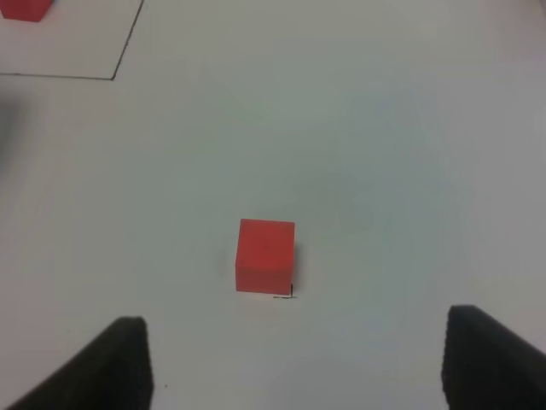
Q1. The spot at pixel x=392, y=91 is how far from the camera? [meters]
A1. ~0.530 m.

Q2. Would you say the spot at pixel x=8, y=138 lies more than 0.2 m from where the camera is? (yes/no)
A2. Yes.

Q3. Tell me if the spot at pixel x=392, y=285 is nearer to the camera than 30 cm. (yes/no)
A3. No.

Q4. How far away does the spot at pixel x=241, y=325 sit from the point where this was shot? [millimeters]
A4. ~372 mm.

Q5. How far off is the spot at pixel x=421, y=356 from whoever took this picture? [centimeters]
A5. ~36.5 cm.

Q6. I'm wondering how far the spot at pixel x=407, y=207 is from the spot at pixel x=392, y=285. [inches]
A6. ~3.1 in.

